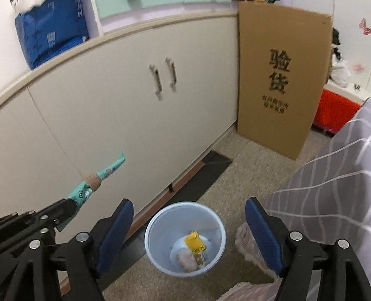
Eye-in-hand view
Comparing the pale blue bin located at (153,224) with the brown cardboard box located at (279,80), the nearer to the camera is the pale blue bin.
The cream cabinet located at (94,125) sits 44.9 centimeters from the camera.
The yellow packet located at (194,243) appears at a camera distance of 64.4 centimeters.
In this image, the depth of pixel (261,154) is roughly 101.5 centimeters.
